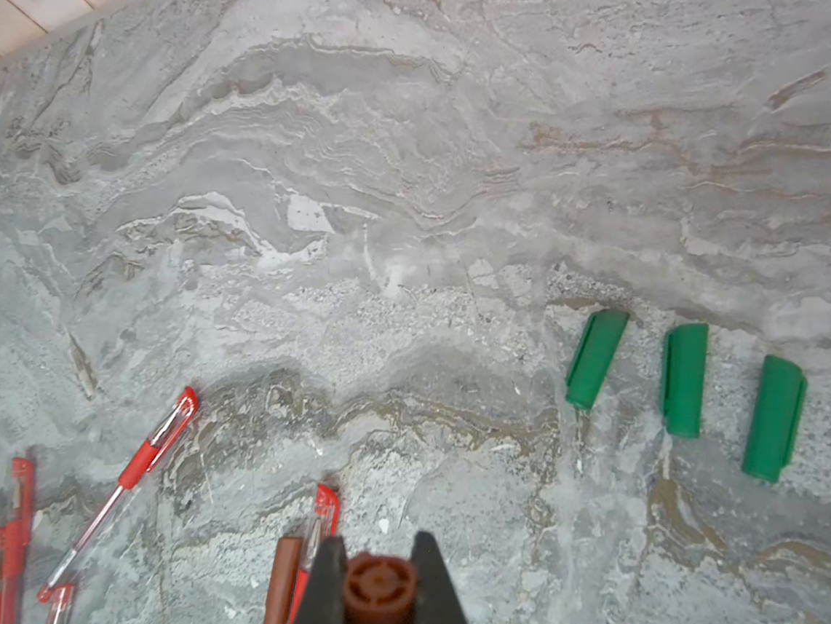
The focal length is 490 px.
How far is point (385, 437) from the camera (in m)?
0.244
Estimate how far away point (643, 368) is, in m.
0.208
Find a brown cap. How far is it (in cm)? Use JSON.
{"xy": [287, 550], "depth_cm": 24.0}
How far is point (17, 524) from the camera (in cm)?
31.8
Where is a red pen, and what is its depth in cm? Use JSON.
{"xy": [170, 429], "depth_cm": 28.8}
